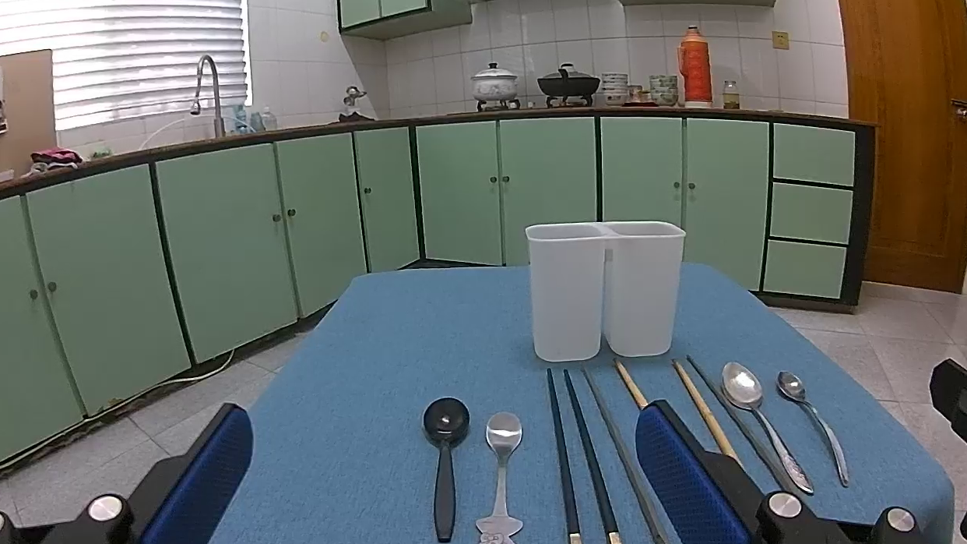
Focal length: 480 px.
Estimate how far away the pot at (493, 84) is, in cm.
236.0
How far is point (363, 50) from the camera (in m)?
2.653
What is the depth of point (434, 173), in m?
2.306
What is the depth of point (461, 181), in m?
2.237
